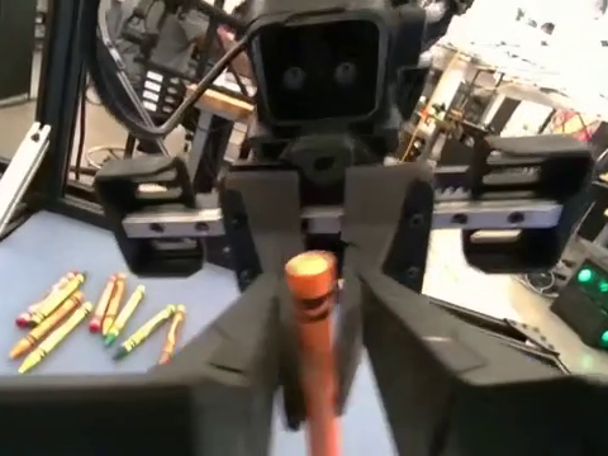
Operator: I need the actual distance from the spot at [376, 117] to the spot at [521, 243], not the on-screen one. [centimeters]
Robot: around 8.4cm
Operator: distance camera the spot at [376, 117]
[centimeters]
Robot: around 16.6cm
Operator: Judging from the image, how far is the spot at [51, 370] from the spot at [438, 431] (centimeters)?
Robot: around 33.1cm
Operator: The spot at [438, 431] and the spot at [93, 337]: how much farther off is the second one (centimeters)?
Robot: around 28.1cm
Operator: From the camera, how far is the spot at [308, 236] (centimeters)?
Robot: around 15.8cm
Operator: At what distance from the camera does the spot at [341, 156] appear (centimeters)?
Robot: around 15.6cm
